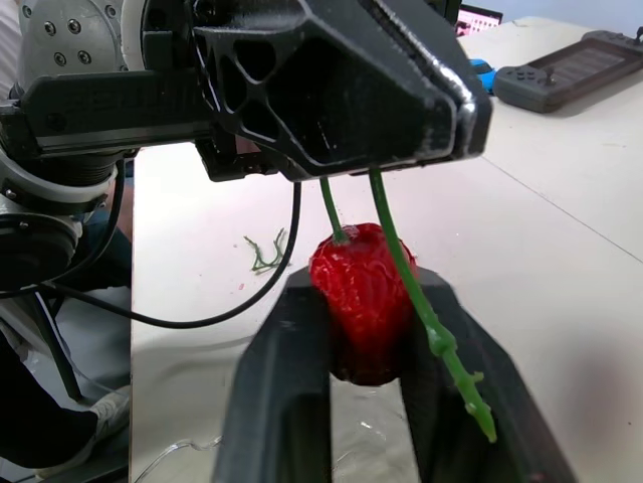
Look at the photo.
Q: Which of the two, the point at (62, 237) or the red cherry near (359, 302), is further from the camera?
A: the point at (62, 237)
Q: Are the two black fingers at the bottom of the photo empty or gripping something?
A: They are gripping a shiny red object.
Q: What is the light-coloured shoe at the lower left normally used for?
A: Wearing on a foot
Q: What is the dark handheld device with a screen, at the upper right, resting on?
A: A white tabletop
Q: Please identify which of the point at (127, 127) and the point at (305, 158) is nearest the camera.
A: the point at (305, 158)
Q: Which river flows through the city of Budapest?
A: The Danube
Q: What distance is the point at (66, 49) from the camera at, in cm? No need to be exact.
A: 15 centimetres
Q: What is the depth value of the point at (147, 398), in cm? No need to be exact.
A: 28 centimetres
